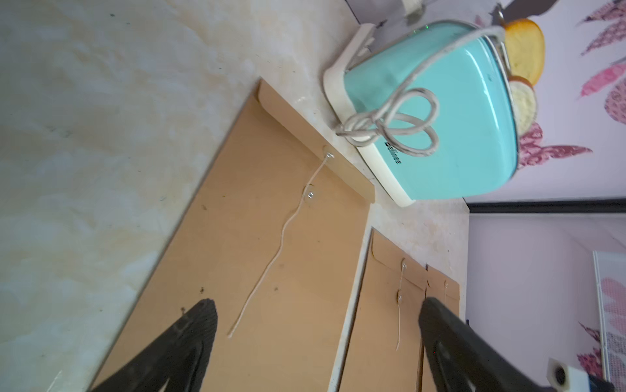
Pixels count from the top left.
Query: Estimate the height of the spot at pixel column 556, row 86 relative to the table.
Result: It's 0.218 m up.
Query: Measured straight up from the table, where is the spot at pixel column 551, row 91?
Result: It's 0.211 m up.
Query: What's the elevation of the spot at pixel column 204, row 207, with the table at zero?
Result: It's 0.000 m up.
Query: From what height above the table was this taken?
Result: The camera is at 0.209 m.
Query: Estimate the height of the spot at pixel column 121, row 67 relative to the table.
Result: It's 0.000 m up.
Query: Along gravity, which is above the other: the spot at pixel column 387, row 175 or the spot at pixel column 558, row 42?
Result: The spot at pixel column 558, row 42 is higher.
